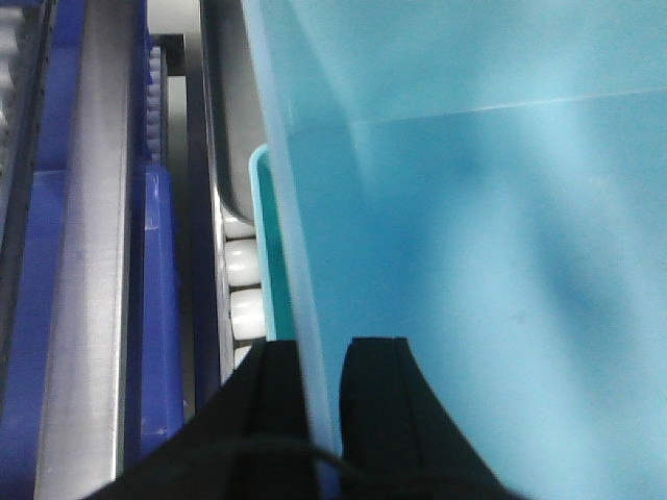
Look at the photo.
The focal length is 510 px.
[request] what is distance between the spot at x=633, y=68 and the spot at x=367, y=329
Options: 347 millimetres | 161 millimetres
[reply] 161 millimetres
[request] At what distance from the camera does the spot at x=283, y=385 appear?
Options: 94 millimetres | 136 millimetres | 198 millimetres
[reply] 94 millimetres
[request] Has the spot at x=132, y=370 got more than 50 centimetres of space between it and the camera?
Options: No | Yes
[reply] No
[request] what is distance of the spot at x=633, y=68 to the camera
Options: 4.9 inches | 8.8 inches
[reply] 8.8 inches
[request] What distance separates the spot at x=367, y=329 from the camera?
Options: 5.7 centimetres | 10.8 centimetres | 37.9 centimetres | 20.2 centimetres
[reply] 20.2 centimetres
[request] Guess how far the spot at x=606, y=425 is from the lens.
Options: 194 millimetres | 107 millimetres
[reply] 194 millimetres
